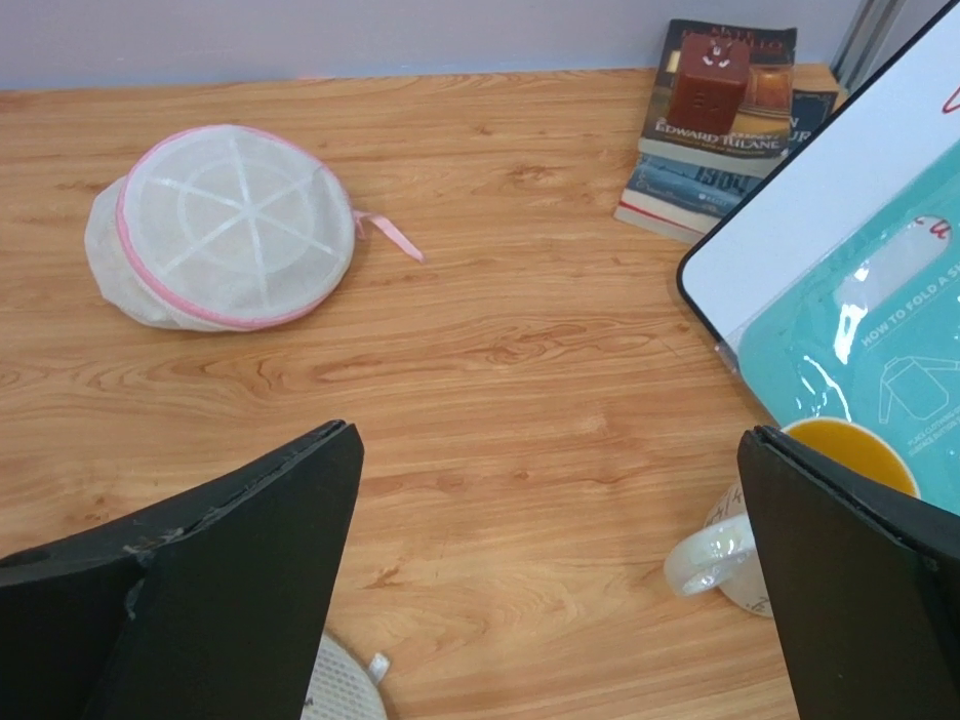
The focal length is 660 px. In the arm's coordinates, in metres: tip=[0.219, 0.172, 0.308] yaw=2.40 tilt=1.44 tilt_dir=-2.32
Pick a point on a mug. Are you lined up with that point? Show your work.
Mug: pixel (712, 560)
Going straight down, the gripper lands at: (515, 655)
Offset right in the image ≈ 0.098 m
Offset up in the image ≈ 0.033 m
Image right, in the arm's axes = (cos(yaw), sin(yaw)) = (cos(2.40), sin(2.40)) = (-0.737, 0.675)
Image up, in the arm's axes = (-sin(yaw), cos(yaw)) = (-0.675, -0.737)
Move = offset right * image right + offset up * image up = 0.098 * (-0.737, 0.675) + 0.033 * (-0.675, -0.737) = (-0.095, 0.042) m
Goal = tip + move = (0.219, 0.172) + (-0.095, 0.042) = (0.124, 0.214) m
Distance to move = sqrt((-0.095)^2 + 0.042^2) = 0.104 m
Lined up (within 0.02 m)? 0.104 >= 0.02, so no
